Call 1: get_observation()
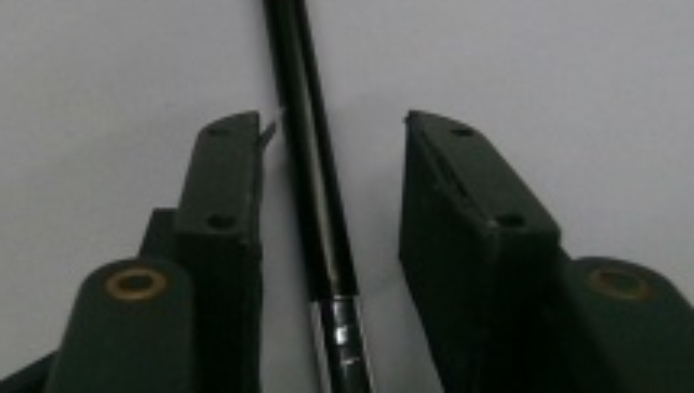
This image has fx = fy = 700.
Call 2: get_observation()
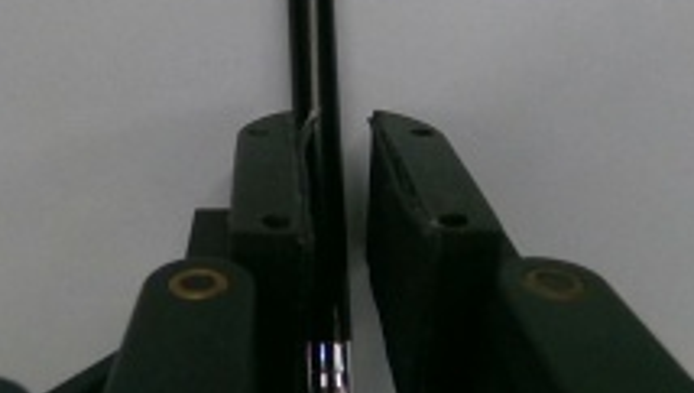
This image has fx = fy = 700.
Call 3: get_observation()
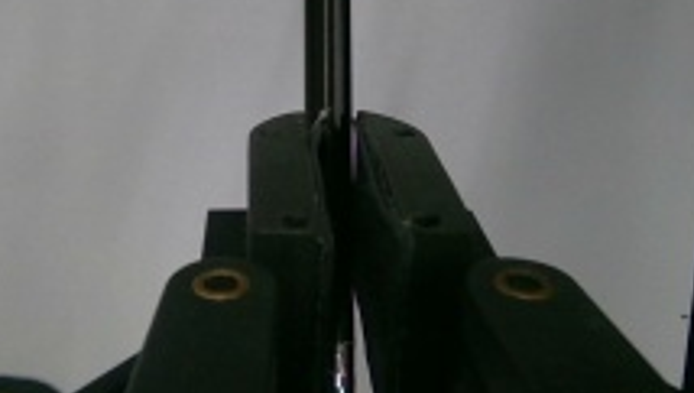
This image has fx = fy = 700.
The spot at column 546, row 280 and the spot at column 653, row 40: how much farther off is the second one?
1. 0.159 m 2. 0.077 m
1. 0.159 m
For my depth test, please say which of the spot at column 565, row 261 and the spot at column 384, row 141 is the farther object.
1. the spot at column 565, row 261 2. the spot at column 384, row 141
1. the spot at column 565, row 261
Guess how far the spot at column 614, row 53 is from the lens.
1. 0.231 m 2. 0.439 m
1. 0.231 m
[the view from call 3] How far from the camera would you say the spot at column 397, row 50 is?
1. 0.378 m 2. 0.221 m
2. 0.221 m
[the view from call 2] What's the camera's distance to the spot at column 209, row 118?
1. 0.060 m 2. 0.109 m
2. 0.109 m
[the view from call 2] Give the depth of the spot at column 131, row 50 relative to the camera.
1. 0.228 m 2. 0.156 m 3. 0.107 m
3. 0.107 m
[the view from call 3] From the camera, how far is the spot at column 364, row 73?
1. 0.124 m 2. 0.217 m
2. 0.217 m
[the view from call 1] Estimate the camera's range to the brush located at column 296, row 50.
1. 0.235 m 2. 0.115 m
2. 0.115 m
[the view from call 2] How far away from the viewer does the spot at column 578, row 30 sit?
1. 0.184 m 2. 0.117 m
2. 0.117 m
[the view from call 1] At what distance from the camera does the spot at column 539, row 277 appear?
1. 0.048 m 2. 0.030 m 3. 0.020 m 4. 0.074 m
4. 0.074 m
